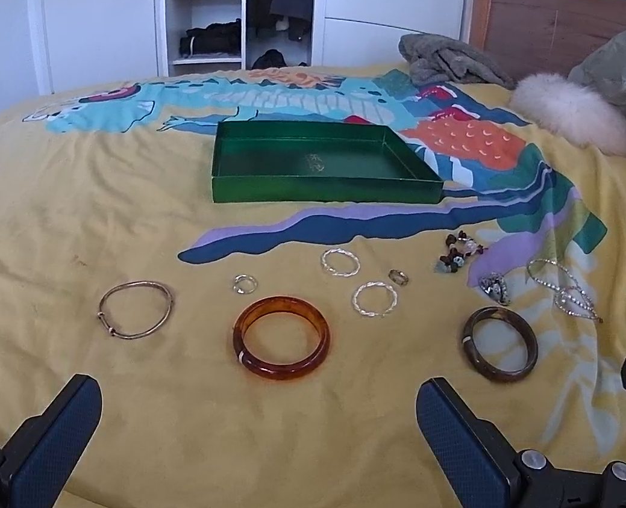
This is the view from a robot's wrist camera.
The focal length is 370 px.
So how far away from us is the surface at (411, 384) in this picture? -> 260 mm
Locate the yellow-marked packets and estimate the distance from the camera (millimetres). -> can't see any yellow-marked packets
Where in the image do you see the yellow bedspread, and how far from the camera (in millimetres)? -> (21, 244), 325 mm
